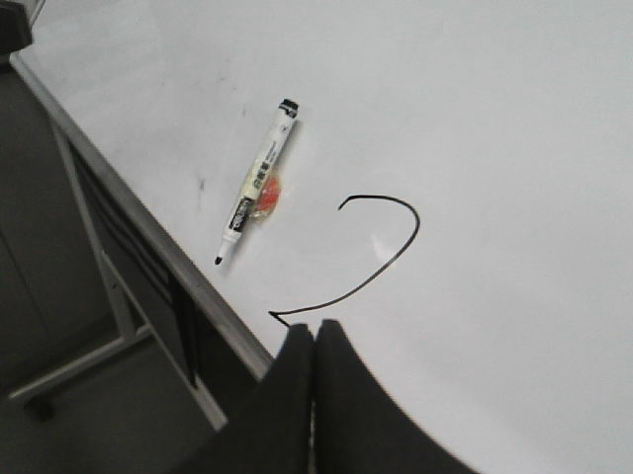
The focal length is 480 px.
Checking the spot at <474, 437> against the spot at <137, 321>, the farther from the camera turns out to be the spot at <137, 321>.
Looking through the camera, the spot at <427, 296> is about 29 centimetres away.
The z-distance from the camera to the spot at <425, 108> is 32 centimetres.
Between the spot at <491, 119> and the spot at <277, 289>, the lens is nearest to the spot at <491, 119>.
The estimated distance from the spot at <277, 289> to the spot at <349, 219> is 8 centimetres.
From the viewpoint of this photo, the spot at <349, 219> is 34 centimetres away.
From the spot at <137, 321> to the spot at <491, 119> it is 121 centimetres.
